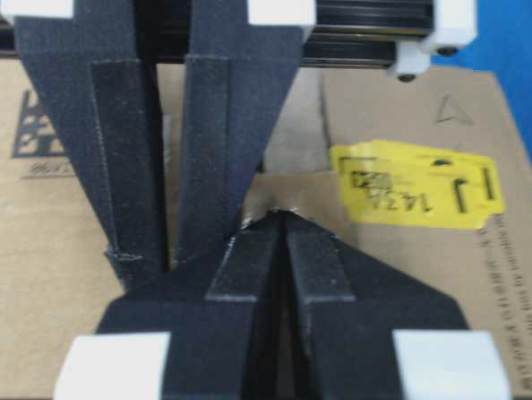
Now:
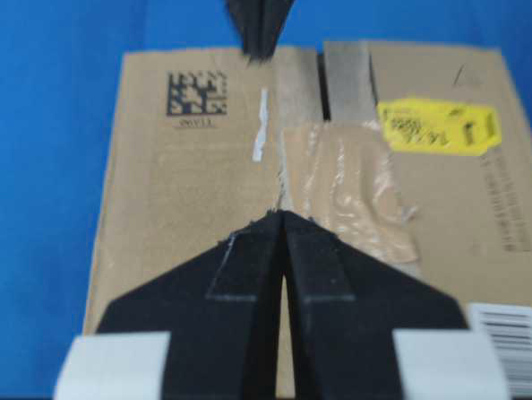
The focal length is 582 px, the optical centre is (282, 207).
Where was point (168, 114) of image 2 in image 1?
[14, 155]
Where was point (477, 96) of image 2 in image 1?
[469, 140]
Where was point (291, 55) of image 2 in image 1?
hidden
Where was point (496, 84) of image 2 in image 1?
[493, 124]
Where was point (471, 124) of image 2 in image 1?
[462, 181]
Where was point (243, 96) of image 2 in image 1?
hidden
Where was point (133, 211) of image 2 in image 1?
out of view
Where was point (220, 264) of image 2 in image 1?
on the gripper
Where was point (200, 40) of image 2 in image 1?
hidden
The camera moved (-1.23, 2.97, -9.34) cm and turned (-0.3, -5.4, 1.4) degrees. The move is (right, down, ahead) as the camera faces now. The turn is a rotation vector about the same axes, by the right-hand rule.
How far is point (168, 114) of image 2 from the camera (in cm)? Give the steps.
In image 1: (14, 155)
Lens distortion: small
With the camera's turn undone = (14, 155) rotated by (0.3, 5.4, -1.4) degrees = (77, 160)
Parallax in x = 77 − 168 = -91 px
Pixels from centre = 77 − 282 = -205 px
Depth = (focal length × move right − pixels from centre × move ahead) / parallax = (582 × (-1.23) − (-205) × (-9.34)) / (-91) = (-715.86 − 1914.7) / (-91) = -2630.56 / (-91) = 28.9 cm
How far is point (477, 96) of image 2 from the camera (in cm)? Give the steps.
In image 1: (469, 140)
Lens distortion: small
With the camera's turn undone = (469, 140) rotated by (0.3, 5.4, -1.4) degrees = (530, 129)
Parallax in x = 530 − 477 = 53 px
Pixels from centre = 530 − 282 = 248 px
Depth = (focal length × move right − pixels from centre × move ahead) / parallax = (582 × (-1.23) − 248 × (-9.34)) / 53 = (-715.86 − (-2316.32)) / 53 = 1600.46 / 53 = 30.2 cm
